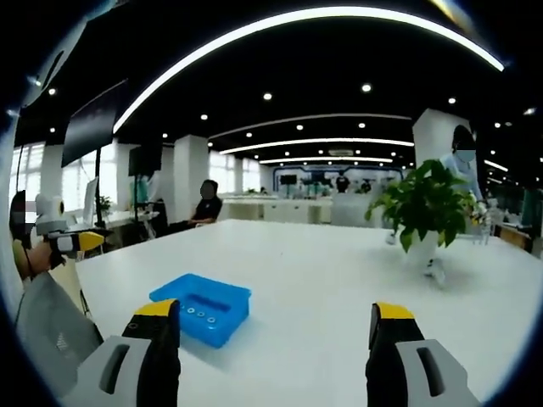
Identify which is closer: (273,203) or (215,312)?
(215,312)

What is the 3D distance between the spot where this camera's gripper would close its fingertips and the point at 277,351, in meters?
0.17

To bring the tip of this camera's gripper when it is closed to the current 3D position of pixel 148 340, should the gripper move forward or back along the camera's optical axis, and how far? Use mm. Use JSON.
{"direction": "back", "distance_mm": 71}

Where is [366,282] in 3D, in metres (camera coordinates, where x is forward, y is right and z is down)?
(0.396, 0.239, 0.169)

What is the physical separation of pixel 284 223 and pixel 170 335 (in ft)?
3.75

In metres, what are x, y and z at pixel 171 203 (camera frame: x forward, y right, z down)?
(3.927, -2.533, -0.352)

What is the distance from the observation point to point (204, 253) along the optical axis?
2.072 feet

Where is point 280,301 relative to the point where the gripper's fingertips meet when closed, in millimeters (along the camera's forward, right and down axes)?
(227, 9, 118)

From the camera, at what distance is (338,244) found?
0.73m

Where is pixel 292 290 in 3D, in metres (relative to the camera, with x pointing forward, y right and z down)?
(0.395, 0.043, 0.172)

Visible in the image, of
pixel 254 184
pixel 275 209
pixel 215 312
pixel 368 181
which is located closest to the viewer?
pixel 215 312

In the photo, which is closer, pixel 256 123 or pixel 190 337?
pixel 190 337

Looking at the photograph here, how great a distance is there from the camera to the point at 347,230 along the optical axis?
97.0 centimetres

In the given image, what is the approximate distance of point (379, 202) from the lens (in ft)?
1.80

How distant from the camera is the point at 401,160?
4103 mm

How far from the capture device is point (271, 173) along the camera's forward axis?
212.42 inches

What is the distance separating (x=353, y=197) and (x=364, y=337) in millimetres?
1609

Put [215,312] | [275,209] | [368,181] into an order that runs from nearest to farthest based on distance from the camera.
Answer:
[215,312] → [275,209] → [368,181]

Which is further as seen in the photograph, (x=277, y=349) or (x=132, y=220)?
(x=132, y=220)

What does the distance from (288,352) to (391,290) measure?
0.967ft

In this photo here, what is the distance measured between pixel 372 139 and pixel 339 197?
353.5 cm

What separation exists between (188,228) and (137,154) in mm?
1141

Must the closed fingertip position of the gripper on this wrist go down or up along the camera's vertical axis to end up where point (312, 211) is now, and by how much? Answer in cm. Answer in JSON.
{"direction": "up", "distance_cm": 15.7}

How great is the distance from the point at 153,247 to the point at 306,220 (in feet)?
7.59

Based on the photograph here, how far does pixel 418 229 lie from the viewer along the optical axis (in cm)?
37.0

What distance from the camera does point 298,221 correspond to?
9.105 feet

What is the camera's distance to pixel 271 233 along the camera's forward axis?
945 mm
